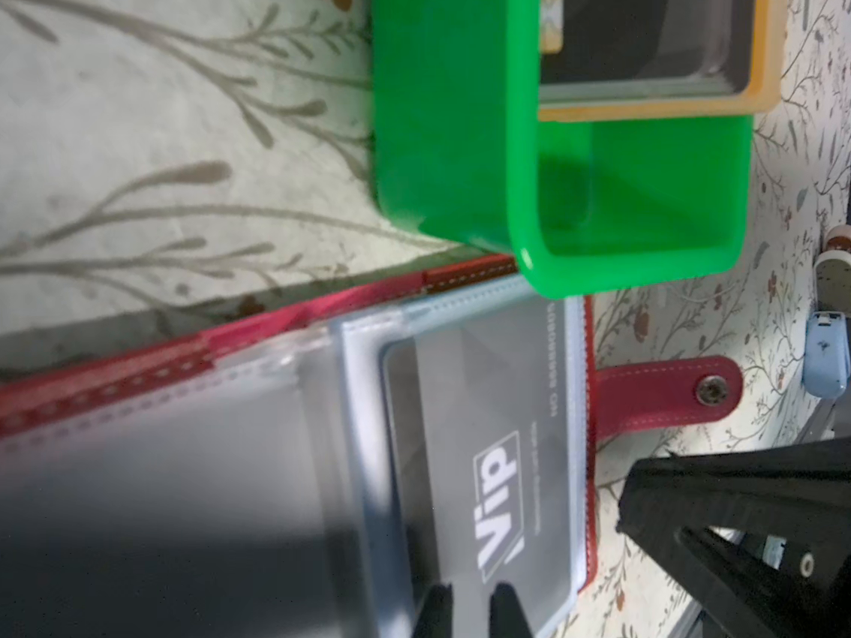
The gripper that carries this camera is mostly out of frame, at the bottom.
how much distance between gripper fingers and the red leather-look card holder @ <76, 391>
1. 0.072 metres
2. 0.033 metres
1
